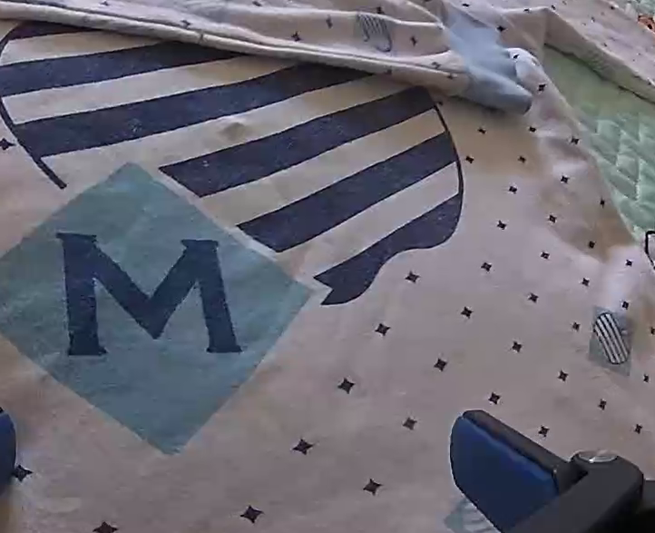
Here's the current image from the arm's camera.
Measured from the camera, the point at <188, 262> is 18.0 cm away.
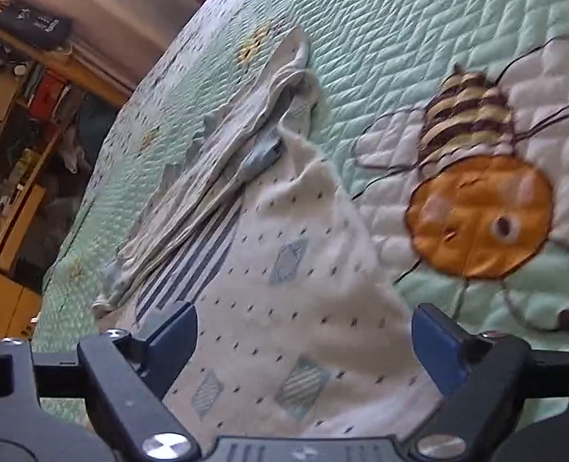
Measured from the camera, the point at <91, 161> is 241.1 cm away.
